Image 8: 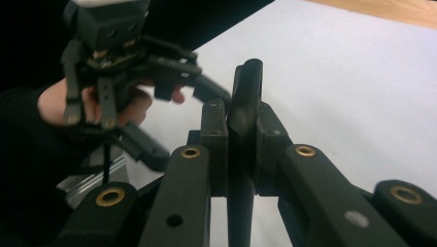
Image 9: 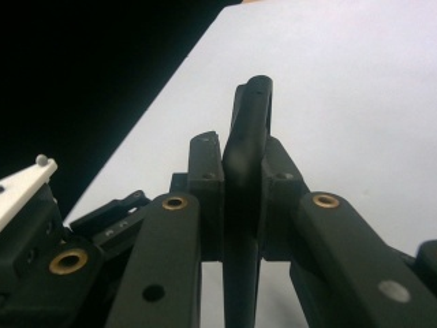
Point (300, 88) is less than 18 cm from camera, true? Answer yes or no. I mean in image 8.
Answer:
no
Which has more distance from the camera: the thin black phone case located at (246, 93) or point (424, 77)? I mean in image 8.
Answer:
point (424, 77)
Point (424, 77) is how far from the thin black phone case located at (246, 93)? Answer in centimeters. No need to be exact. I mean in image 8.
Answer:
about 31 cm
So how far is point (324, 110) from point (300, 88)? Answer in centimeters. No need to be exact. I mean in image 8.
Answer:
about 6 cm
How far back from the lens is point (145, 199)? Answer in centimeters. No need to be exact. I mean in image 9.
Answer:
about 21 cm
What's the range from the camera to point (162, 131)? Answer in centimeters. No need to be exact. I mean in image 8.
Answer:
about 39 cm
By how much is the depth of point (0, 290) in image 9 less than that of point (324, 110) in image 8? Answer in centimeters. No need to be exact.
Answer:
16 cm
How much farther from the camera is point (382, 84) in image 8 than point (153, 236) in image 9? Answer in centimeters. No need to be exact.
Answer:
23 cm
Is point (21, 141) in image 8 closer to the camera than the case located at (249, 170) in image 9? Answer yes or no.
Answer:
no
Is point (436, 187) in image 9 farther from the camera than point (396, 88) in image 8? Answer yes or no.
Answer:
no
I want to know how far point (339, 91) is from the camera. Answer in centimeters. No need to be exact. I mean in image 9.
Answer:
about 31 cm
